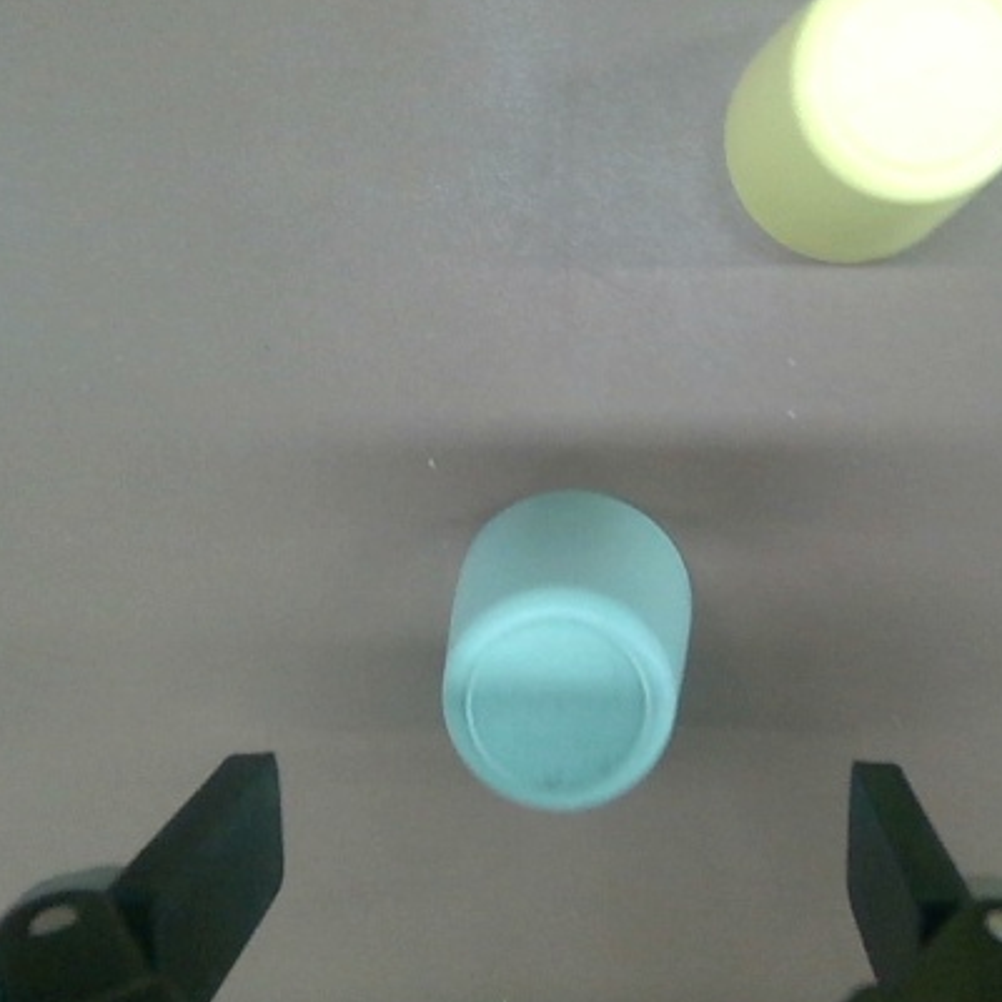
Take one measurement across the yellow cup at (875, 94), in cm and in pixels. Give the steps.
Actual size ≈ 5.6 cm
Edge pixels: (801, 13), (968, 196)
Size in pixels = √((968 - 801)² + (196 - 13)²) = 248 px
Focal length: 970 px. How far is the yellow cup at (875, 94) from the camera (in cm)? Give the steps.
Depth = focal length · actual size / size in pixels = 970 · 5.6 / 248 = 21.9 cm
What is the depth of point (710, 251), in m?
0.298
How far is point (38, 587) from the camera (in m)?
0.313
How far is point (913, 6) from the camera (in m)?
0.212
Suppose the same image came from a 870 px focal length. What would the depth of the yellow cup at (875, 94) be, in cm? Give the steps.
Depth = focal length · actual size / size in pixels = 870 · 5.6 / 248 = 19.6 cm
